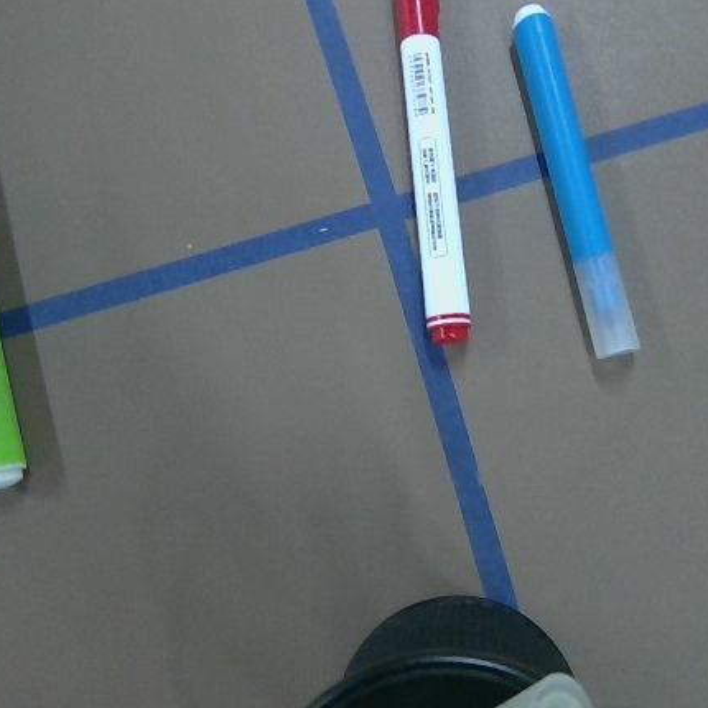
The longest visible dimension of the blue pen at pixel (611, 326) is thirteen centimetres.
